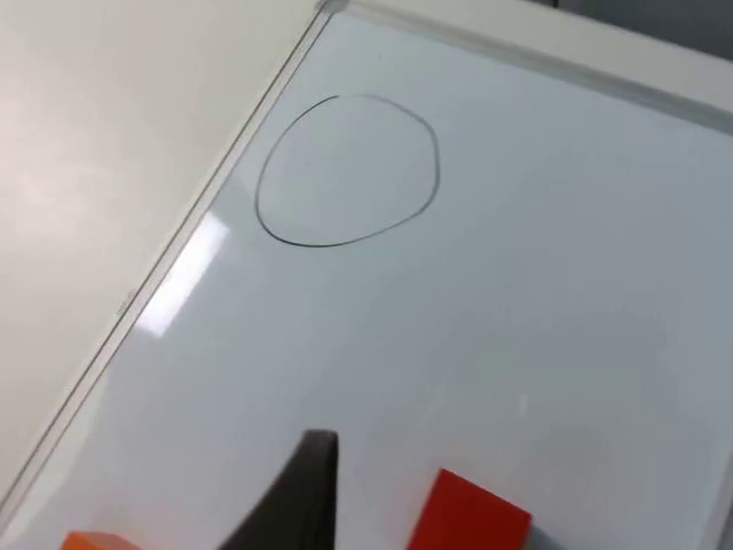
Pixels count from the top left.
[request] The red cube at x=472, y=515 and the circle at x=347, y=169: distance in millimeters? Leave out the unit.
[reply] 249
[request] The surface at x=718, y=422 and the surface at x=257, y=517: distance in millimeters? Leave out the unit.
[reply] 366
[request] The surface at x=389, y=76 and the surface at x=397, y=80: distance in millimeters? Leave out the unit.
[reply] 8
